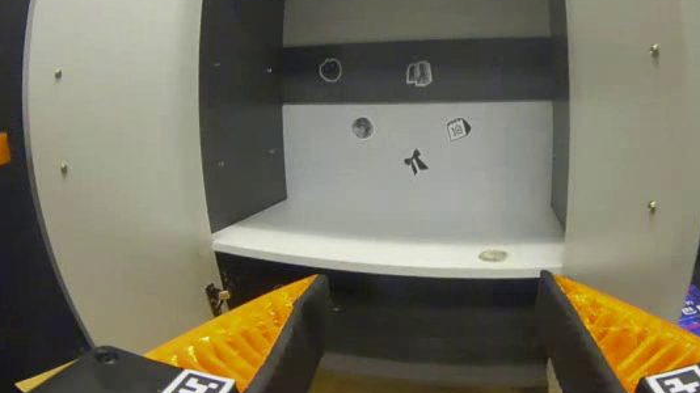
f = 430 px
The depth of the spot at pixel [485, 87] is 703 millimetres.
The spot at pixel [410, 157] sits 791 millimetres from the camera.
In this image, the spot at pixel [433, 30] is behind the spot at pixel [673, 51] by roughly 549 millimetres.
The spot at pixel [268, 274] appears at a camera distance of 735 millimetres.
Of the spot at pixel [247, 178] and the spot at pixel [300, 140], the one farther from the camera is the spot at pixel [300, 140].
